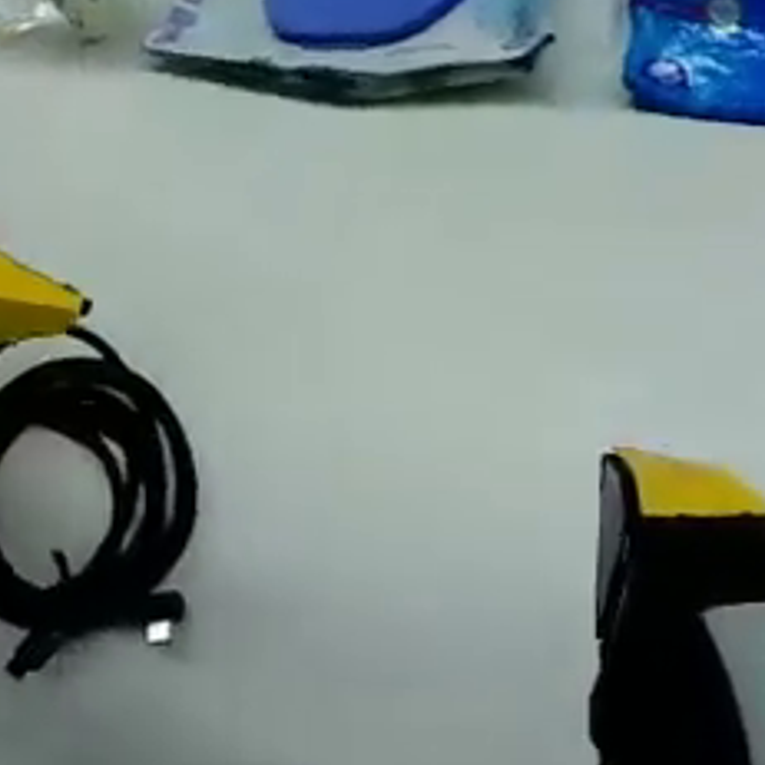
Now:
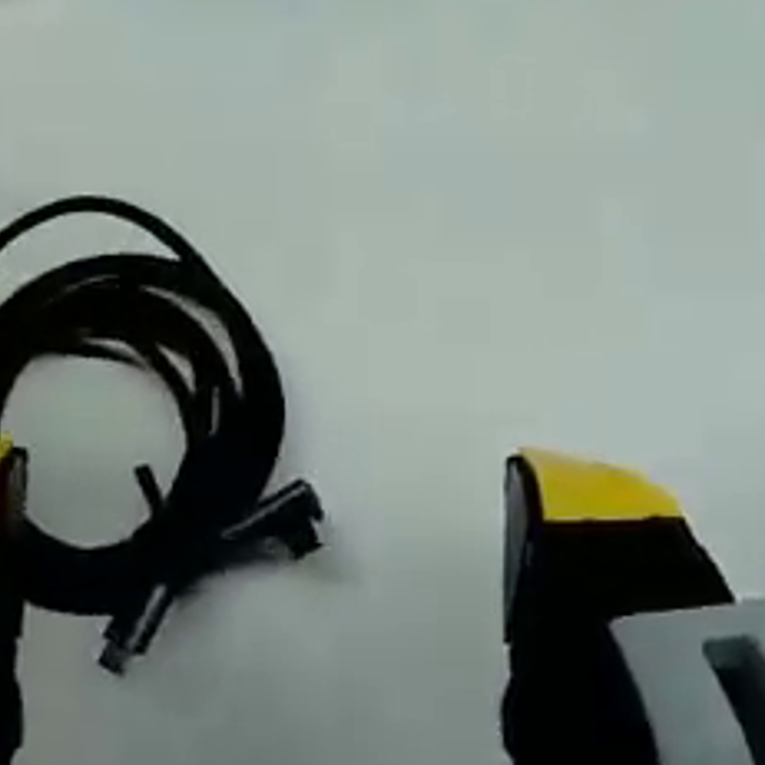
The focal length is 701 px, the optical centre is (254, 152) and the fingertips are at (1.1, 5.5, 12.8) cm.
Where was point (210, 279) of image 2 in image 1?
[153, 405]
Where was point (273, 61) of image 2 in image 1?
[283, 207]
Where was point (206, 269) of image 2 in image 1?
[148, 400]
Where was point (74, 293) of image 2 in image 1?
[59, 387]
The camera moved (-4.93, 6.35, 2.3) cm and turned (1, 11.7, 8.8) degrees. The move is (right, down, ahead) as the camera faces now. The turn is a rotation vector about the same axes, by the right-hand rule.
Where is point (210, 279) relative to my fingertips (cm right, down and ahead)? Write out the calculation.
In image 1: (153, 405)
Lens distortion: too large to triangulate
Depth ≈ 18.2 cm
Right of the camera = (x - centre x) × depth / focal length = (210 - 254) × 18.2 / 701 = -1.1 cm
Down from the camera = (y - centre y) × depth / focal length = (279 - 152) × 18.2 / 701 = 3.3 cm
Offset = (right, down, depth) - fingertips = (-1.1, 3.3, 18.2) - (1.1, 5.5, 12.8) = (-2.2, -2.2, 5.4) cm
If I closed now, would that point be between the fingertips? no
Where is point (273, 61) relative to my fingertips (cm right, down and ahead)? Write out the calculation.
In image 1: (283, 207)
Lens distortion: small
Without the rotation = (283, 207) rotated by (-1, -11.7, -8.8) degrees = (149, 226)
Disparity in y = 226 - 61 = 165 px
Pixels from centre = 226 - 152 = 74 px
Depth = (focal length × move down - pixels from centre × move ahead) / disparity = (701 × 6.35 - 74 × 2.3) / 165 = (4451.35 - 170.2) / 165 = 4281.15 / 165 = 25.9 cm
Right of the camera = (x - centre x) × depth / focal length = (273 - 254) × 25.9 / 701 = 0.7 cm
Down from the camera = (y - centre y) × depth / focal length = (61 - 152) × 25.9 / 701 = -3.4 cm
Offset = (right, down, depth) - fingertips = (0.7, -3.4, 25.9) - (1.1, 5.5, 12.8) = (-0.4, -8.9, 13.1) cm
If I closed now, would that point be between the fingertips? no
